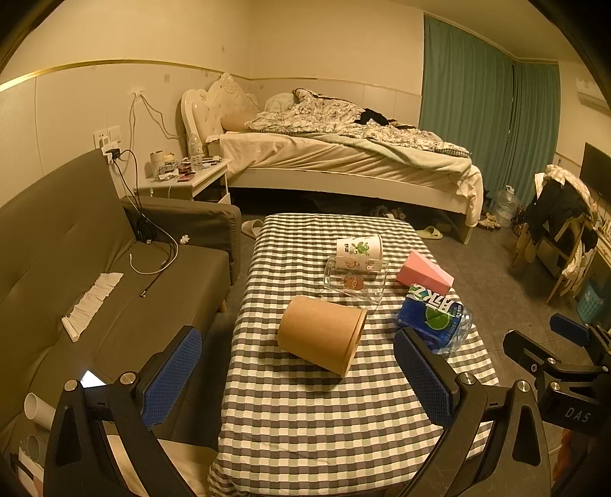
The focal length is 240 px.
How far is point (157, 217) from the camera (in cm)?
82.6
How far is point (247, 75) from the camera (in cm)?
210.9
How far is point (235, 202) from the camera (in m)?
1.687
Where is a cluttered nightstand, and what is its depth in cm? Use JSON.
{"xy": [206, 185], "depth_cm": 113.0}
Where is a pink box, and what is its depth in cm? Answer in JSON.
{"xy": [419, 270], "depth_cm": 36.3}
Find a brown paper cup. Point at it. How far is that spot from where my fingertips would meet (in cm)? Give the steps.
Where the fingertips would meet: pixel (296, 323), depth ≈ 13.1 cm
Brown paper cup: pixel (317, 330), depth ≈ 24.7 cm
Forward = object depth - fingertip depth = 24.7 - 13.1 = 11.6 cm
Right of the fingertips ≈ 2.2 cm
Down from the fingertips ≈ 4.0 cm
Straight-line distance = √(forward² + right² + down²) = √(11.6² + 2.2² + 4.0²) = 12.5 cm
